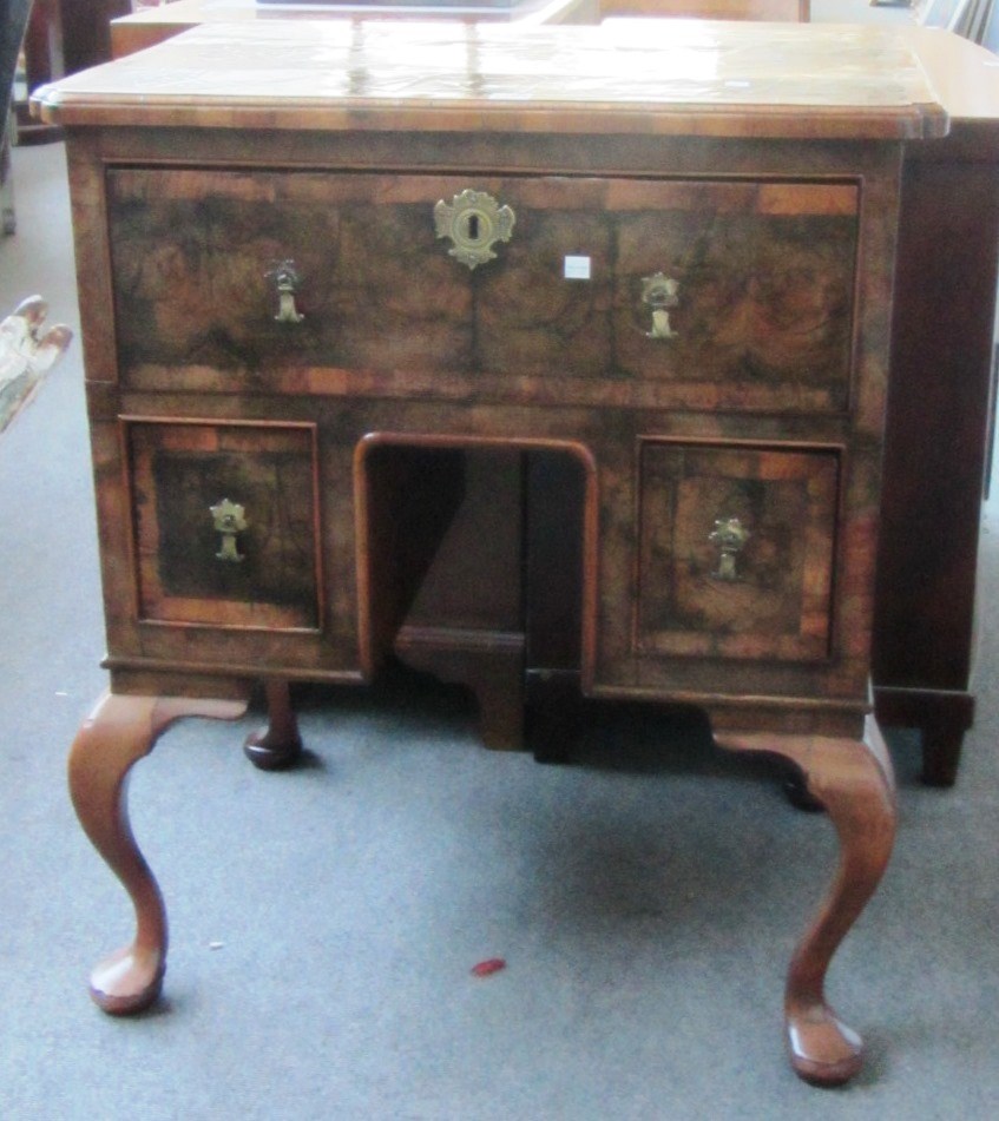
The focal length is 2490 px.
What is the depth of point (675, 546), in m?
2.144
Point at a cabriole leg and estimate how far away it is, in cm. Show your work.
Position in the image: (849, 891)
Edge pixels: (821, 1082), (842, 739)
Size in pixels = sqrt((842 - 821)**2 + (1082 - 739)**2) = 344 px
True size ~ 30.1 cm
Distance = focal length * true size / size in pixels = 2490 * 30.1 / 344 = 217.9 cm
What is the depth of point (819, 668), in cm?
215.2
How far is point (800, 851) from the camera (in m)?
2.604
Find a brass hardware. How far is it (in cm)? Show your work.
Position in the image: (473, 225)
Edge pixels: (434, 211), (510, 237)
Size in pixels = sqrt((510 - 434)**2 + (237 - 211)**2) = 80 px
True size ~ 6.6 cm
Distance = focal length * true size / size in pixels = 2490 * 6.6 / 80 = 205.4 cm
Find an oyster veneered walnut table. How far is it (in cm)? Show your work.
Position in the image: (498, 327)
Edge pixels: (85, 318), (878, 434)
Size in pixels = sqrt((878 - 85)**2 + (434 - 318)**2) = 801 px
True size ~ 68.0 cm
Distance = focal length * true size / size in pixels = 2490 * 68.0 / 801 = 211.4 cm
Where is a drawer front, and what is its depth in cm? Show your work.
Position in the image: (503, 310)
Edge pixels: (113, 275), (850, 298)
Size in pixels = sqrt((850 - 113)**2 + (298 - 275)**2) = 737 px
True size ~ 61.6 cm
Distance = focal length * true size / size in pixels = 2490 * 61.6 / 737 = 208.1 cm
